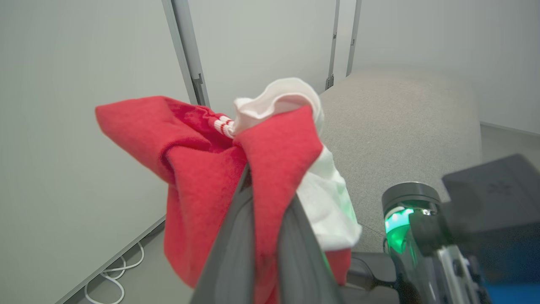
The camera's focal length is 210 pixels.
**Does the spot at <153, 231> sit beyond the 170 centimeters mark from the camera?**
No

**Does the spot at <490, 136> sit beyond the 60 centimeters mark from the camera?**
Yes

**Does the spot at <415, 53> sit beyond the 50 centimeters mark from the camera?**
Yes

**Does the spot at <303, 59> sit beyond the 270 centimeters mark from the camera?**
No

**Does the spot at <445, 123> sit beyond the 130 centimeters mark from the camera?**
No

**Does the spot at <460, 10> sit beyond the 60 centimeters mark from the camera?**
Yes

